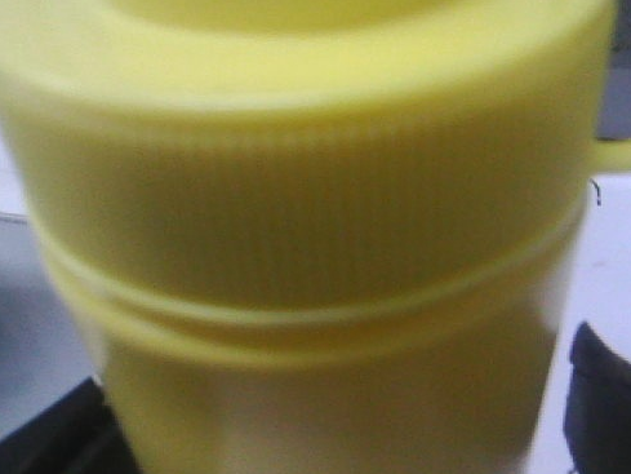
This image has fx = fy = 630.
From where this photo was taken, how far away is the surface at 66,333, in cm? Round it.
Approx. 21 centimetres.
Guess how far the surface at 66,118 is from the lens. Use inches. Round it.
Approx. 5 inches.
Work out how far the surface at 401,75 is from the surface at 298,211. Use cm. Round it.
Approx. 4 centimetres.
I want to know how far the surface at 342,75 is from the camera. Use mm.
Approx. 120 millimetres.
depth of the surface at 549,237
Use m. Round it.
Approx. 0.14 metres.
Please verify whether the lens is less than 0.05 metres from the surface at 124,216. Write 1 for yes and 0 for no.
0
